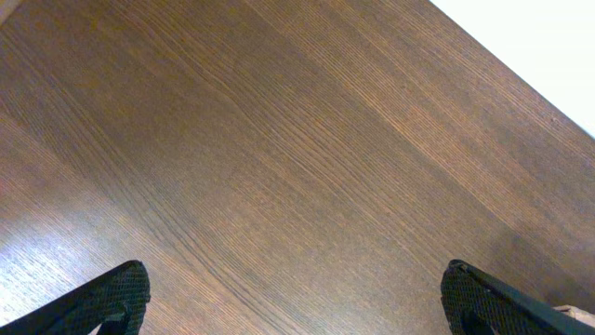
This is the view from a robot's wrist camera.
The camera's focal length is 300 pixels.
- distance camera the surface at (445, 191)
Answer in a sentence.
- The surface at (445, 191) sits 35.9 cm from the camera.
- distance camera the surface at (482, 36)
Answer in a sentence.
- The surface at (482, 36) sits 35.9 cm from the camera.
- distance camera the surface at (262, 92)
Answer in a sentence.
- The surface at (262, 92) sits 35.5 cm from the camera.
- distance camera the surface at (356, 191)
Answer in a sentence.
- The surface at (356, 191) sits 35.5 cm from the camera.
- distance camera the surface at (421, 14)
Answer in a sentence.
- The surface at (421, 14) sits 36.5 cm from the camera.
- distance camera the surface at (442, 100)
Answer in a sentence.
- The surface at (442, 100) sits 36.2 cm from the camera.
